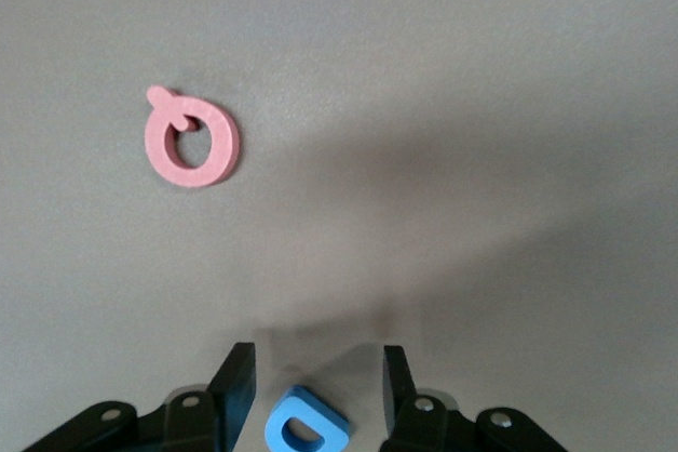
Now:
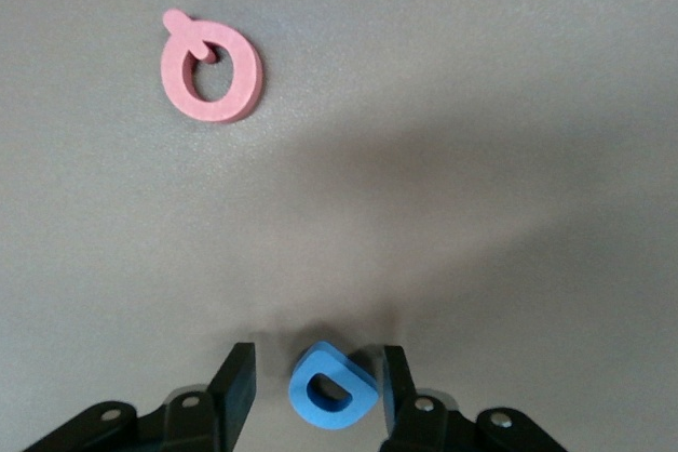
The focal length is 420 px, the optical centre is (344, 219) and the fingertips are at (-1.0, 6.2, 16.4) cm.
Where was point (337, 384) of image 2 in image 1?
[310, 427]
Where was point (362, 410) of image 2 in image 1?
out of view
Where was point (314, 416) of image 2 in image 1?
out of view
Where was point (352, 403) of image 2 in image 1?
[324, 446]
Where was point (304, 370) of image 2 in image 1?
[280, 413]
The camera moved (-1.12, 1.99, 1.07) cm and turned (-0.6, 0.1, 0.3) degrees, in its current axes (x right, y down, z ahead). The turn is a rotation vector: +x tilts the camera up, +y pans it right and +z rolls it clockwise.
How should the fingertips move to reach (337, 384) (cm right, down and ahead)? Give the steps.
Match in image 1: (310, 427)
Lens distortion: small
Corrected for the turn = (310, 427) rotated by (0.6, -0.1, -0.3) degrees = (311, 422)
Shift in y = 422 - 384 = 38 px
Pixels from centre = 422 - 219 = 203 px
Depth = (focal length * move down - pixels from centre * move ahead) / shift = (420 * 1.99 - 203 * 1.07) / 38 = (835.8 - 217.21) / 38 = 618.59 / 38 = 16.3 cm
Right of the camera = (x - centre x) * depth / focal length = (337 - 344) * 16.3 / 420 = -0.3 cm
Down from the camera = (y - centre y) * depth / focal length = (384 - 219) * 16.3 / 420 = 6.4 cm
Offset = (right, down, depth) - fingertips = (-0.3, 6.4, 16.3) - (-1.0, 6.2, 16.4) = (0.7, 0.2, -0.1) cm
Is that point where the fingertips would close? yes
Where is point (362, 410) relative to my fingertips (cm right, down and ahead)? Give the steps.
Match in image 1: out of view, so can't triangulate
Depth by eye ≈ 16.0 cm
Right of the camera = (x - centre x) * depth / focal length = (362 - 344) * 16.0 / 420 = 0.7 cm
Down from the camera = (y - centre y) * depth / focal length = (410 - 219) * 16.0 / 420 = 7.3 cm
Offset = (right, down, depth) - fingertips = (0.7, 7.3, 16.0) - (-1.0, 6.2, 16.4) = (1.7, 1.1, -0.4) cm
Is that point where the fingertips would close? maybe
